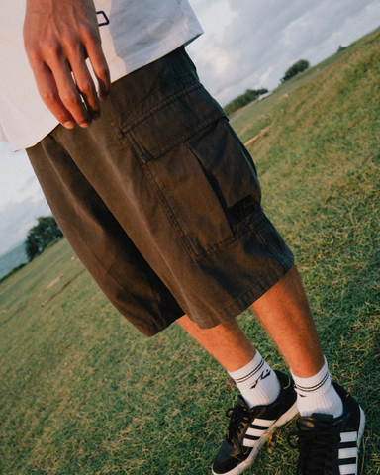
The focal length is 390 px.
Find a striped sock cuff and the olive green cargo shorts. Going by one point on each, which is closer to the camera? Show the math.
Striped sock cuff: at (314, 382), depth ≈ 83.9 cm
Olive green cargo shorts: at (163, 202), depth ≈ 70.7 cm
Comparison: 70.7 < 83.9
Closer to the camera: olive green cargo shorts
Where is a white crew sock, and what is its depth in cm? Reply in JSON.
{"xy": [257, 382], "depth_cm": 94.6}
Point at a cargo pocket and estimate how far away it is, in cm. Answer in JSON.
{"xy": [185, 167], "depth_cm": 68.5}
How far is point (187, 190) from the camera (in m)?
0.70
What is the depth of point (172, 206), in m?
0.71
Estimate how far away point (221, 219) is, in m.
0.71
